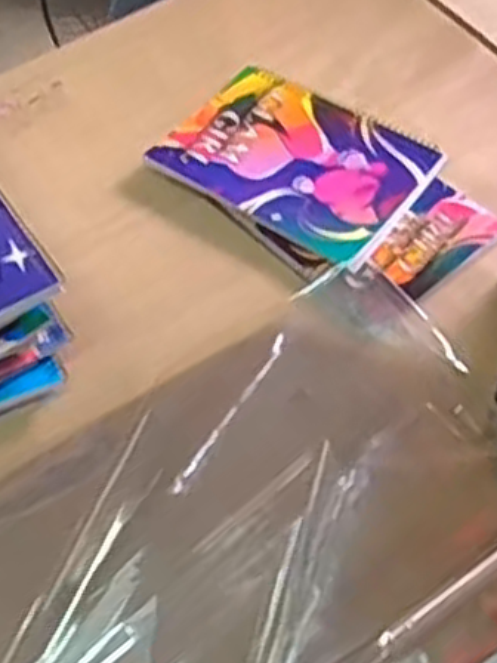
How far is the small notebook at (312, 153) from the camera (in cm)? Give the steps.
Endpoints: (193, 114), (402, 217)
Real size ≈ 18.7 cm
Size in the image = √((402 - 193)² + (217 - 114)²) = 233 px
Focal length ≈ 980 px
Distance from the camera = focal length × real size / size in the image = 980 × 18.7 / 233 = 78.7 cm
